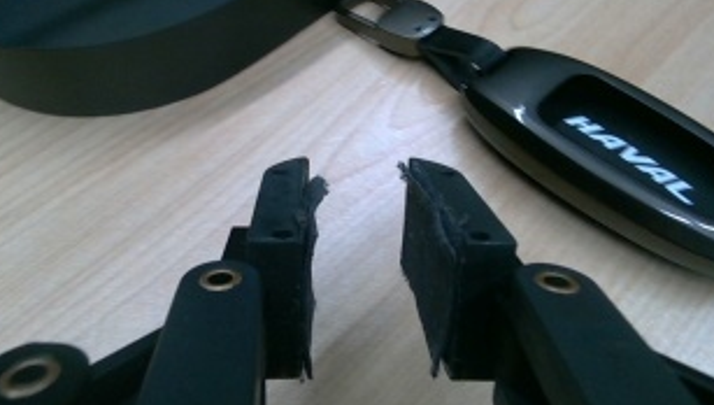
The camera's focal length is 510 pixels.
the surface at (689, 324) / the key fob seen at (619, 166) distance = 42 mm
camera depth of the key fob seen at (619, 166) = 136 mm
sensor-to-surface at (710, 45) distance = 184 mm
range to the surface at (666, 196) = 132 mm
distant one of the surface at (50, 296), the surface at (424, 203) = the surface at (50, 296)
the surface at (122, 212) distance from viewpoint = 146 mm
